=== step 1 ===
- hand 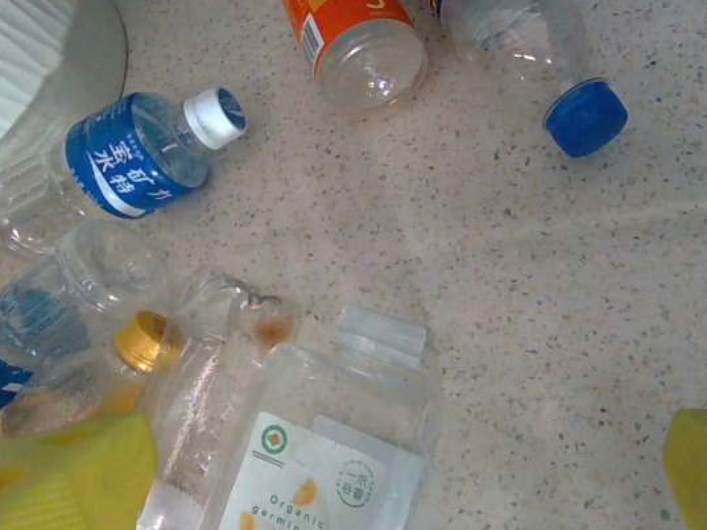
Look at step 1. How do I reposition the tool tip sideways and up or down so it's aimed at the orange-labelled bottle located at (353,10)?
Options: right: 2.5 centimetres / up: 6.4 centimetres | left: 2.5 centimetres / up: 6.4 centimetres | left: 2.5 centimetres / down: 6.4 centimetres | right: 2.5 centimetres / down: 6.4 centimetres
left: 2.5 centimetres / up: 6.4 centimetres
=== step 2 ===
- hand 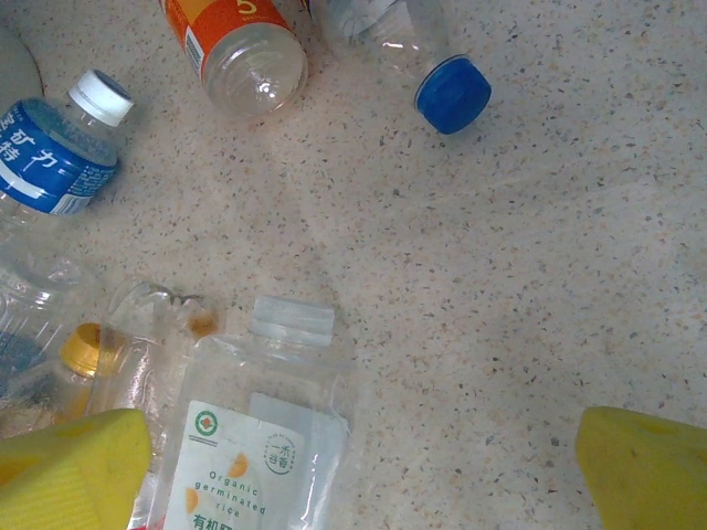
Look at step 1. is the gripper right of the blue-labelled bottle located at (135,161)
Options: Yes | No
Yes
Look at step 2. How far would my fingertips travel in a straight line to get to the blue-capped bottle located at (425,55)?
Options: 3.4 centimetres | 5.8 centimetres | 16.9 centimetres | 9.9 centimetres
16.9 centimetres
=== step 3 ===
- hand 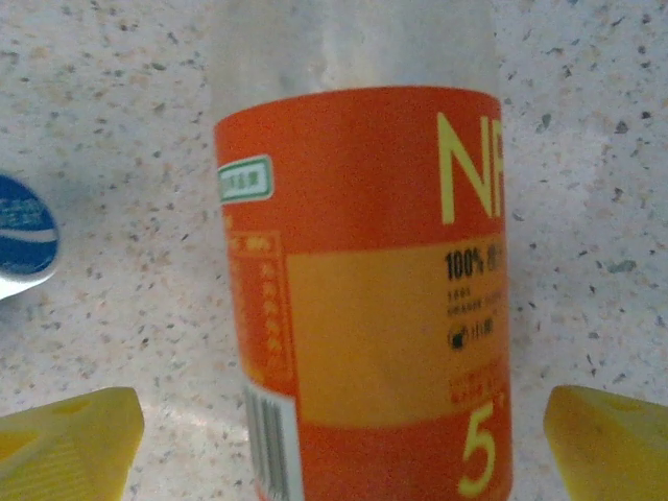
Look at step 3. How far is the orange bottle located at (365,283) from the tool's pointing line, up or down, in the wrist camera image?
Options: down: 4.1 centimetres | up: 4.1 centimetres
up: 4.1 centimetres
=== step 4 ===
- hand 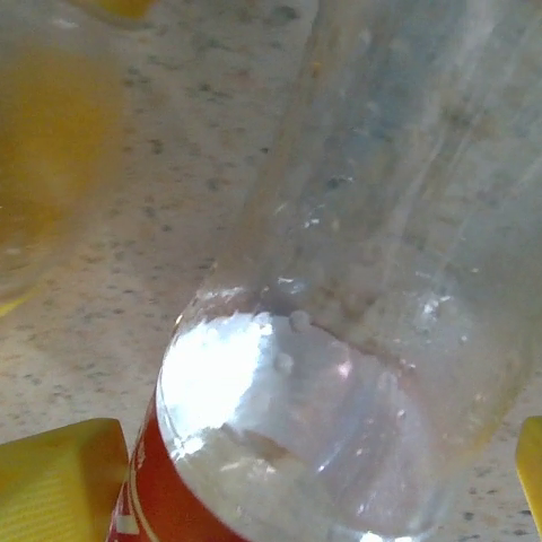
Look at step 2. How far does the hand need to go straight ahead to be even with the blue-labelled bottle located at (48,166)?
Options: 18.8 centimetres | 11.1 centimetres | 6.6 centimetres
18.8 centimetres
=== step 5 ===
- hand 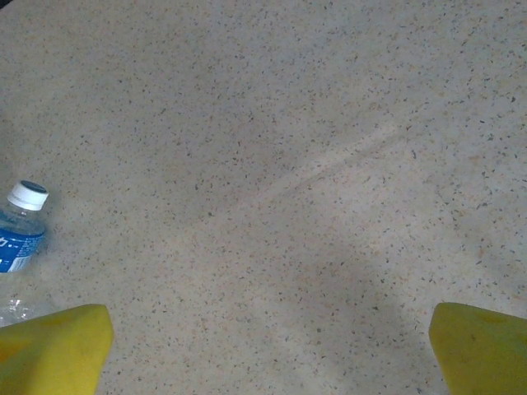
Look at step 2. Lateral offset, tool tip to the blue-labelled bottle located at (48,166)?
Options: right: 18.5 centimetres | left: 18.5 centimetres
left: 18.5 centimetres
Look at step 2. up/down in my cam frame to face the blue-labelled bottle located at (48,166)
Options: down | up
up
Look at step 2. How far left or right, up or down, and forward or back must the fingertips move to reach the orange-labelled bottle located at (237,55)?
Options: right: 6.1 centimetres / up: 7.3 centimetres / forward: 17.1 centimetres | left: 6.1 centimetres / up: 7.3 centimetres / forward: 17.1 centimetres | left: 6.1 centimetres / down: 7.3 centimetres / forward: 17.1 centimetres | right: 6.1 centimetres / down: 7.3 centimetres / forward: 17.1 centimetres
left: 6.1 centimetres / up: 7.3 centimetres / forward: 17.1 centimetres
